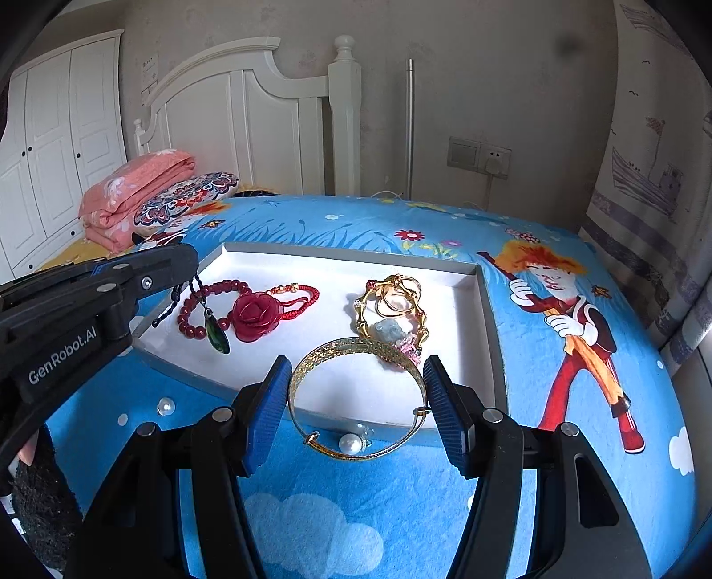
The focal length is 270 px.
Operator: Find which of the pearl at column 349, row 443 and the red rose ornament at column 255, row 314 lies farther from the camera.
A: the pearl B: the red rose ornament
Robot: B
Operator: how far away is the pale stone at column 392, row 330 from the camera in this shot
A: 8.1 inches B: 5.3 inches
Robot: A
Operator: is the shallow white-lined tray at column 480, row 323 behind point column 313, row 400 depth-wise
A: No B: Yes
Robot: B
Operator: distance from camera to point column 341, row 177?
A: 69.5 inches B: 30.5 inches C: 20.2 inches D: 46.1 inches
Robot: B
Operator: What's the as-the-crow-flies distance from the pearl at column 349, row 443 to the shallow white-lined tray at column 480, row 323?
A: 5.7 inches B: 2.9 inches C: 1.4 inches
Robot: A
